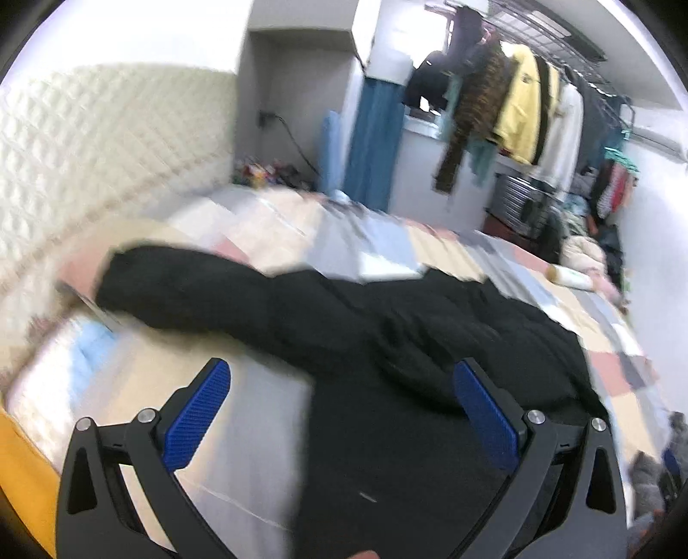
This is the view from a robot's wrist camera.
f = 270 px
Query: What distance is pixel (x=231, y=103) from the camera at?
Result: 78.8cm
Query: Does pixel (x=236, y=165) lie farther from the camera than pixel (x=293, y=408)? Yes or no?
Result: Yes
Query: Estimate how far from the lens pixel (x=151, y=106) is.
Result: 42.6cm
Query: Farther one, pixel (x=387, y=260) or pixel (x=508, y=358)?
Result: Pixel (x=387, y=260)
Query: Give me the depth of pixel (x=539, y=360).
Result: 29.8cm
Query: So how far is pixel (x=293, y=408) from pixel (x=508, y=358)?
Result: 29.3cm
